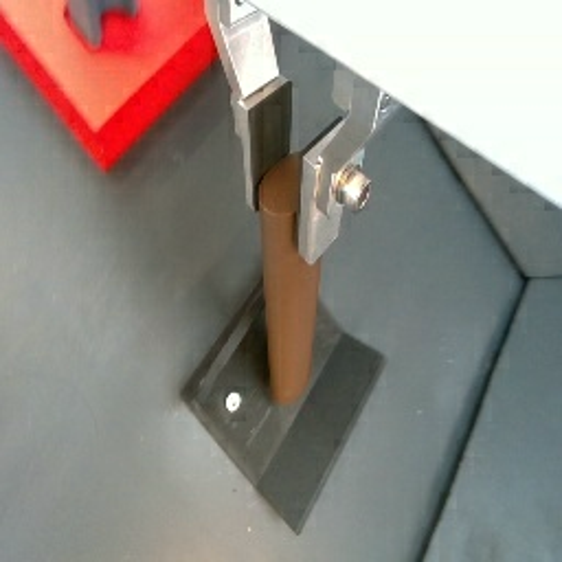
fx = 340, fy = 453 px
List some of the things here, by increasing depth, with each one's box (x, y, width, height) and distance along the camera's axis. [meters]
red block: [0, 0, 215, 169], 0.216 m
black plastic base: [184, 288, 200, 245], 0.258 m

